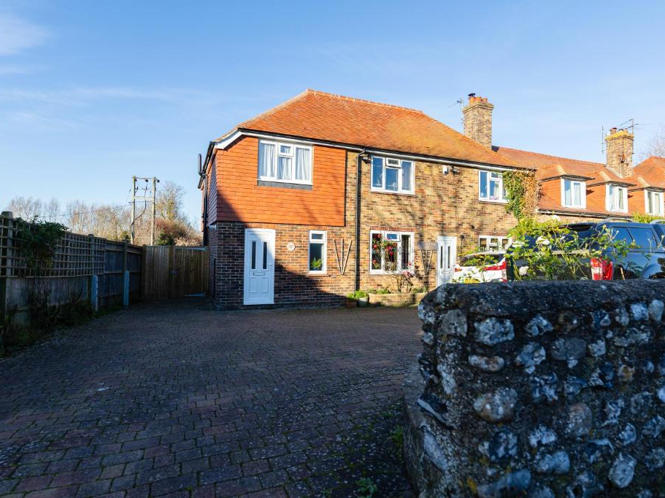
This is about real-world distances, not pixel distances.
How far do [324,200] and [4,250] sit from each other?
27.2ft

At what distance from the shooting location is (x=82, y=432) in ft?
10.8

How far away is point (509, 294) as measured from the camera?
1.92m

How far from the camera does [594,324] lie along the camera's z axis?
81.1 inches

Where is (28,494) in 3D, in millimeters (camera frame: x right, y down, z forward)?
(-1896, 1535, 2424)

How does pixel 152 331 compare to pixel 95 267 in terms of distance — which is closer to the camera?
pixel 152 331

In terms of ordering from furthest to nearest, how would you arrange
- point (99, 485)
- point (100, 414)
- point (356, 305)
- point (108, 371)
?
point (356, 305)
point (108, 371)
point (100, 414)
point (99, 485)

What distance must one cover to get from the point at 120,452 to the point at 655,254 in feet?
26.9

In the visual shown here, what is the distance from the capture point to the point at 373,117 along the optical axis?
15989 mm

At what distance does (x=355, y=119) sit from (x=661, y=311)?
13988mm

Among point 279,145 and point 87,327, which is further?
point 279,145

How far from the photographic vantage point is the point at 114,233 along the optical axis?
45542mm

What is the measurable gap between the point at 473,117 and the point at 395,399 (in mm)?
17547

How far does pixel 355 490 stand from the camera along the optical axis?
8.29 feet

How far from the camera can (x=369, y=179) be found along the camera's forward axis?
44.6 feet

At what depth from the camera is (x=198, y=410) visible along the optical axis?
148 inches

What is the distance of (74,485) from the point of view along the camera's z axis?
99.4 inches

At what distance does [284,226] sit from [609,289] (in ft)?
34.5

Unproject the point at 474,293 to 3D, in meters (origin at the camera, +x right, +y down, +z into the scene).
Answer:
(0.66, 0.21, 1.90)

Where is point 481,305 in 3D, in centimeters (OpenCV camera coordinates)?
(67, 26, 182)

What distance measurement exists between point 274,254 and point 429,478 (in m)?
10.3

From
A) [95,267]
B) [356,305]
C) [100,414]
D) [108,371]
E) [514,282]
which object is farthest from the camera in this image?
[356,305]

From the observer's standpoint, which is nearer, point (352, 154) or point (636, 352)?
point (636, 352)
